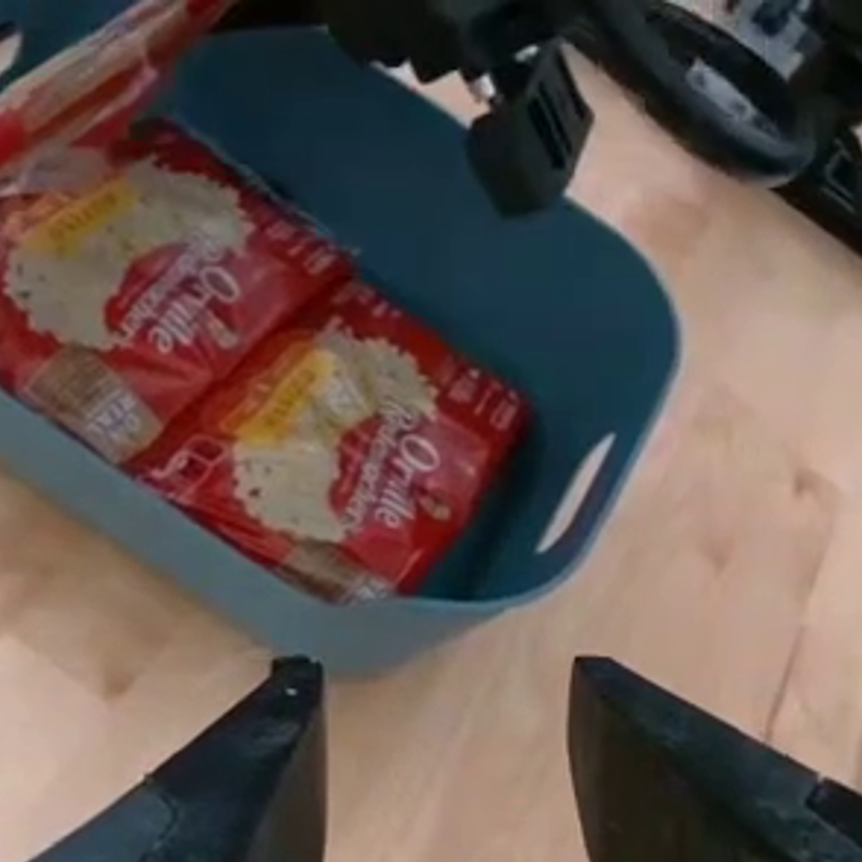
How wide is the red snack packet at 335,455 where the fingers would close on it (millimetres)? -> Something like 102 mm.
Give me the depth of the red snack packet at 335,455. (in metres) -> It's 0.351 m away.
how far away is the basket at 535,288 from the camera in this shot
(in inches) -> That's 14.9 in.
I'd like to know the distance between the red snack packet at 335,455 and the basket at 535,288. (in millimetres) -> I get 108 mm.
